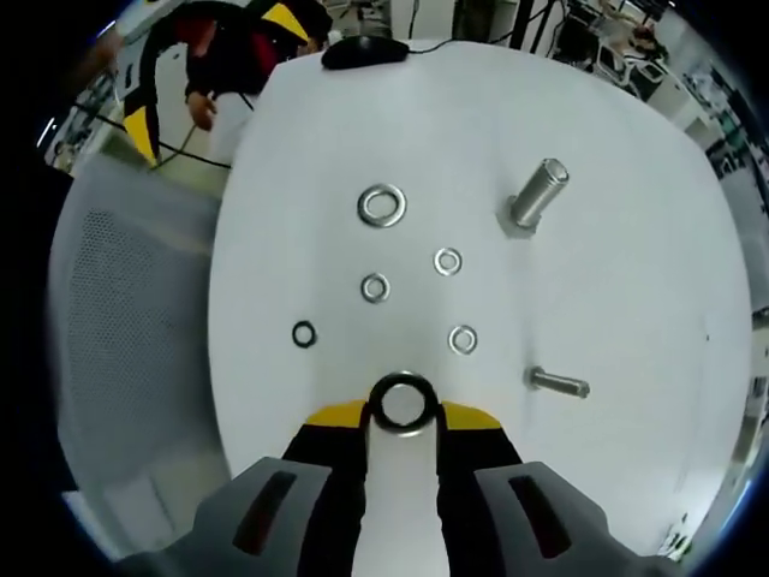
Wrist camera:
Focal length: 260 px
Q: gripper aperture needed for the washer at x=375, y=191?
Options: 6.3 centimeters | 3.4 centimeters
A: 3.4 centimeters
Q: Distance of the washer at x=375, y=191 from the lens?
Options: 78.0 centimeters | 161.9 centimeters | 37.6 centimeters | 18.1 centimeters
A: 18.1 centimeters
